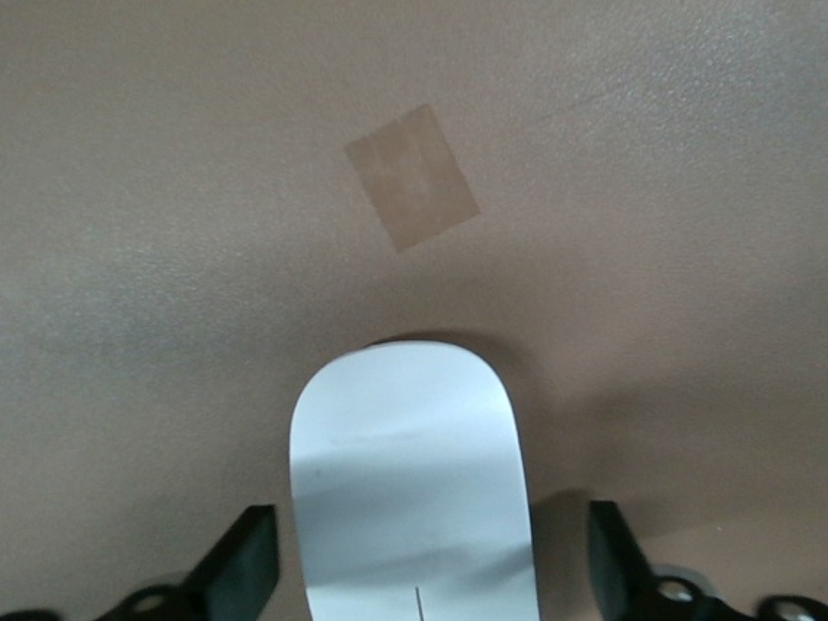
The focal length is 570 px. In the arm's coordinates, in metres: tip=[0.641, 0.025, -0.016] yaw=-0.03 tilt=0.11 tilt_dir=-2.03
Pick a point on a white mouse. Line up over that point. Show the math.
White mouse: pixel (409, 489)
Where the gripper would land: (434, 517)
Error right in the image: about -0.004 m
Error up in the image: about 0.022 m
Image right, in the arm's axes = (cos(yaw), sin(yaw)) = (cos(-0.03), sin(-0.03)) = (1.000, -0.030)
Image up, in the arm's axes = (-sin(yaw), cos(yaw)) = (0.030, 1.000)
Move = error right * image right + error up * image up = -0.004 * (1.000, -0.030) + 0.022 * (0.030, 1.000) = (-0.003, 0.022) m
Target = tip + move = (0.641, 0.025) + (-0.003, 0.022) = (0.638, 0.047) m
Distance to move = sqrt((-0.003)^2 + 0.022^2) = 0.022 m
Lined up before the move (within 0.02 m)? 0.022 >= 0.02, so no
